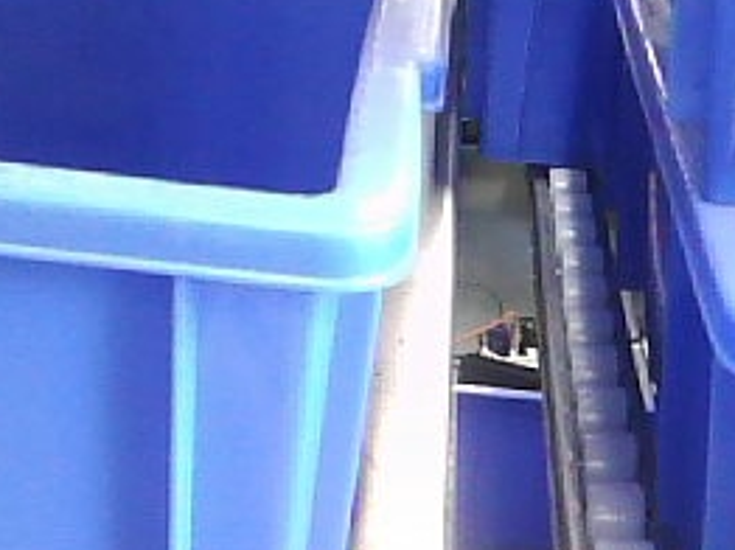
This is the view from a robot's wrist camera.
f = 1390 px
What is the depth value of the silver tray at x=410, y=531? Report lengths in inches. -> around 17.5 inches
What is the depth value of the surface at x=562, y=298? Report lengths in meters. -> around 0.701 meters
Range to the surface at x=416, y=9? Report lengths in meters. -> around 0.433 meters
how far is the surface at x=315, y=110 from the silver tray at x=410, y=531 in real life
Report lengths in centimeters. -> around 22.2 centimeters
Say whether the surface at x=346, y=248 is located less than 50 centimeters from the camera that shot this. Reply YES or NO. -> YES
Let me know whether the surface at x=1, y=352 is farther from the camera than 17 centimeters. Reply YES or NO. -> YES
